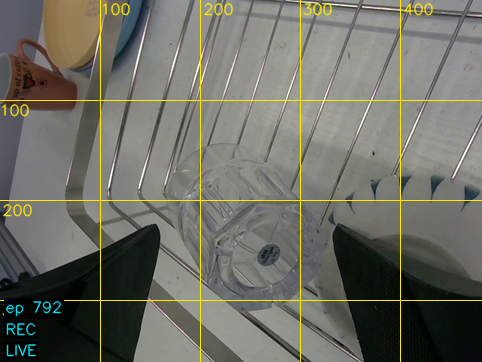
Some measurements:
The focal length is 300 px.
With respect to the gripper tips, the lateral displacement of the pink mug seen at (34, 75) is 285 mm to the left.
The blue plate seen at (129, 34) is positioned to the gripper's left.
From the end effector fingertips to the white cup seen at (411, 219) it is 78 mm.
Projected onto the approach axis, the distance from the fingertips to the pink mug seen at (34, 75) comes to 283 mm.
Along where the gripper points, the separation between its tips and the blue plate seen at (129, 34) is 287 mm.
